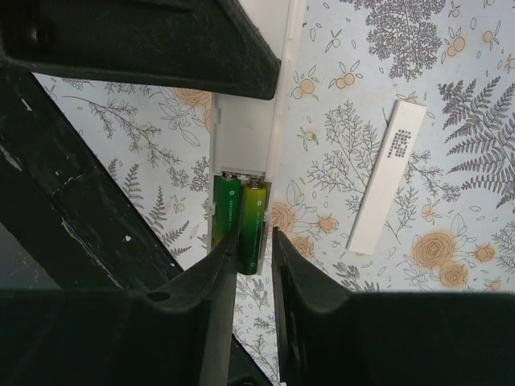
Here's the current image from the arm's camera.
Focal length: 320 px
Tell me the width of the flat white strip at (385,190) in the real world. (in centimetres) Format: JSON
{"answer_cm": 2.8}
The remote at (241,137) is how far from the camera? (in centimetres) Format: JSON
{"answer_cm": 12.2}
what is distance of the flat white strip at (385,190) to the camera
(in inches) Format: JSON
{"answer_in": 11.9}
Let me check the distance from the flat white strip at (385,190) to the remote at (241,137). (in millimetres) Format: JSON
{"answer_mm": 222}
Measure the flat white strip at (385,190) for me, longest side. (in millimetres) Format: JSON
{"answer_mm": 151}
